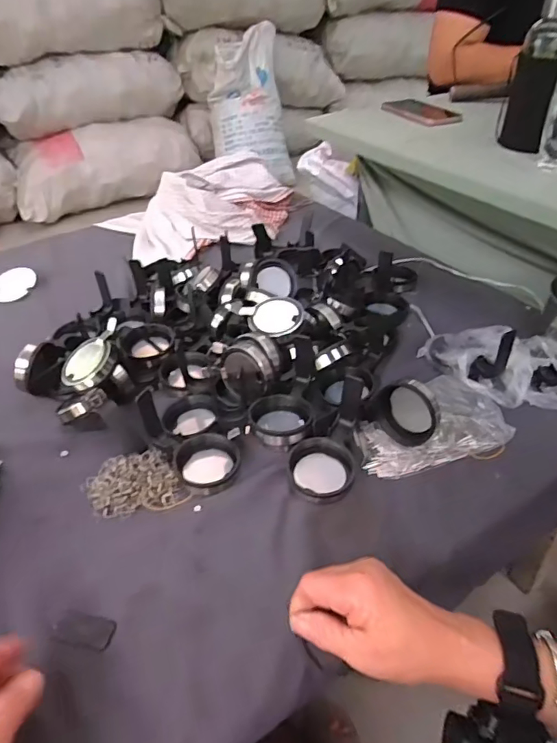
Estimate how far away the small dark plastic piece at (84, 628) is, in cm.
42.5
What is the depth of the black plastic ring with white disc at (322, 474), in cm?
51.9
